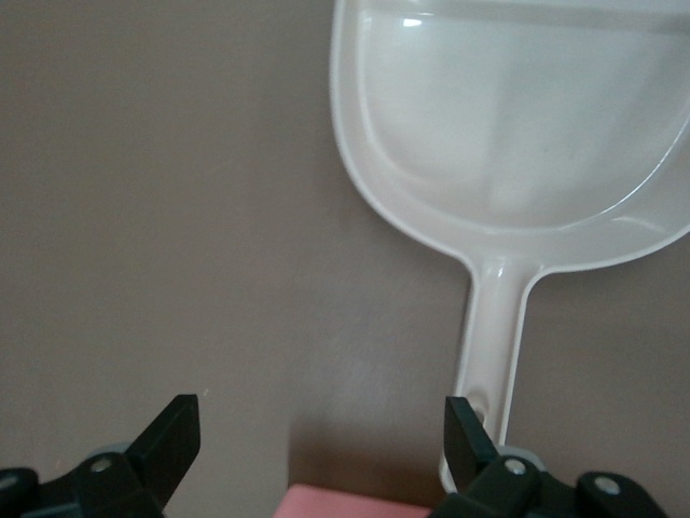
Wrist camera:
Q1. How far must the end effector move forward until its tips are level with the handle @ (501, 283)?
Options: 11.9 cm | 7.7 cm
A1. 7.7 cm

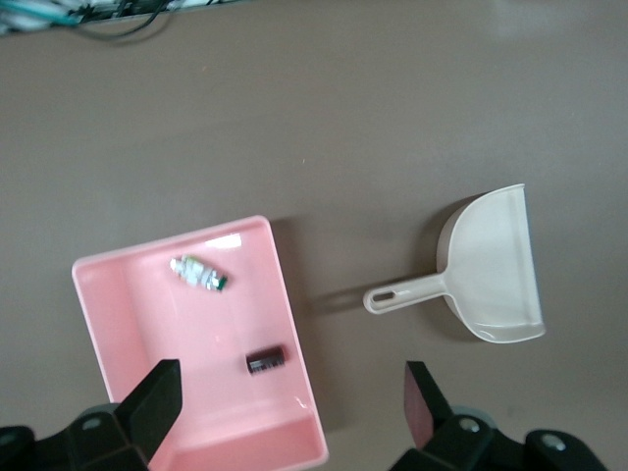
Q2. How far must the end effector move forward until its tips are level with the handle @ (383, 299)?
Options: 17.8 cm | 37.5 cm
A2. 37.5 cm

